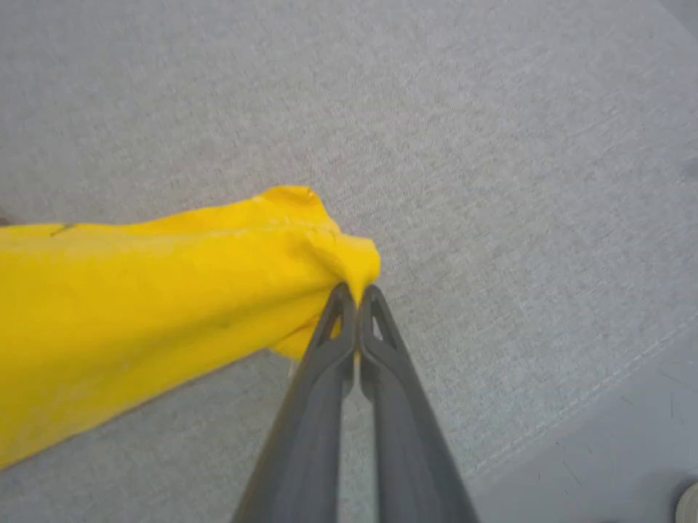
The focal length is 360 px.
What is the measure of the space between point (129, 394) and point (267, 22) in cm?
17.6

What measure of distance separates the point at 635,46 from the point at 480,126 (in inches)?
4.43

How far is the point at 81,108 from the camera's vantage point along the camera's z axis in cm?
15.3

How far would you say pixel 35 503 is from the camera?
12.1 cm

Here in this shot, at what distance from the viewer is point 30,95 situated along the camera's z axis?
0.154m

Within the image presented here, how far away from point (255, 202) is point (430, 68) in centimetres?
10.9

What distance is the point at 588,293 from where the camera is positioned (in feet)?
0.515

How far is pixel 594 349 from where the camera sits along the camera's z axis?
0.154 m

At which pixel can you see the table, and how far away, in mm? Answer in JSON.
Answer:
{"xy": [533, 146], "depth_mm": 169}

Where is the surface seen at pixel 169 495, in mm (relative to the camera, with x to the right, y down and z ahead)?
(-65, 85, 126)

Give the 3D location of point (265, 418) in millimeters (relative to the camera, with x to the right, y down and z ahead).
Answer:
(-32, 59, 135)

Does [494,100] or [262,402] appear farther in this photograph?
[494,100]

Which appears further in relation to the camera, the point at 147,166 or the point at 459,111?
the point at 459,111

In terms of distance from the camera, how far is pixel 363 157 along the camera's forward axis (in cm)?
15.9

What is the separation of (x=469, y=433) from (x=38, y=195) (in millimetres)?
201

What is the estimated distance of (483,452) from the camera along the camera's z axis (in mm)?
145

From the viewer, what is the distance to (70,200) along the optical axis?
0.141 m

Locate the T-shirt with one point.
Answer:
(95, 305)

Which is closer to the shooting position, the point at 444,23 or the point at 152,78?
the point at 152,78
